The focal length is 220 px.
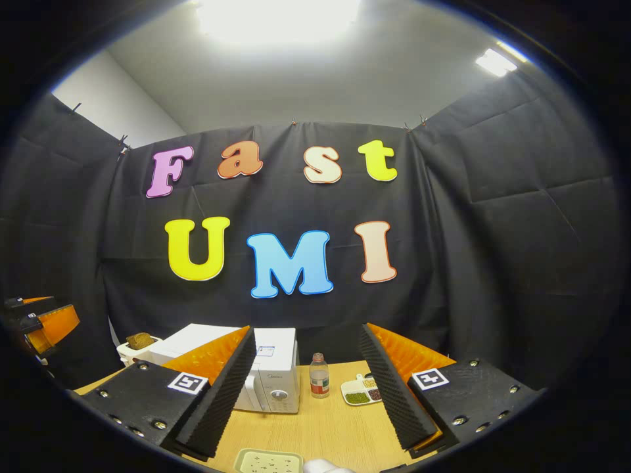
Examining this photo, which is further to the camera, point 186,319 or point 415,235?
point 415,235

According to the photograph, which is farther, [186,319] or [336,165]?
[336,165]

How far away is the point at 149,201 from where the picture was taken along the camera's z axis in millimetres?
779

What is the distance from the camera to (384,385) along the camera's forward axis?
81 millimetres

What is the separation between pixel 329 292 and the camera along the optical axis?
3.161 ft

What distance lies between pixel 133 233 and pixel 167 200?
0.250 metres

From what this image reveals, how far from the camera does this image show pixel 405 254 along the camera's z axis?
1027mm

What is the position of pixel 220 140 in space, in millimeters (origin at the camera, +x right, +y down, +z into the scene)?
(-557, -659, 1056)

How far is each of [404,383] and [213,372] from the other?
0.089 meters

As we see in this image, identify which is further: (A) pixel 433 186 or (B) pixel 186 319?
(A) pixel 433 186

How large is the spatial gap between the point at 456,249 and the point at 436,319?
41.9cm

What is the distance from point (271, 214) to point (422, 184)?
0.896 m

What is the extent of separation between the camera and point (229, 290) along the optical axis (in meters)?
0.864

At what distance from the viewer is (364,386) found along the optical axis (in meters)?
0.644

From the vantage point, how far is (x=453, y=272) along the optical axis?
34.52 inches

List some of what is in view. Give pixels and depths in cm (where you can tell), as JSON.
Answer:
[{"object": "small clear bottle", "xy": [318, 375]}, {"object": "white box-shaped microwave oven", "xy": [271, 371], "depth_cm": 42.3}, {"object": "light wooden table", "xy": [324, 427]}]

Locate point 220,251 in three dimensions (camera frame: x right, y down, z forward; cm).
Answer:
(-43.1, 7.5, 89.5)

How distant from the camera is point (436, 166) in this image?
3.577 feet
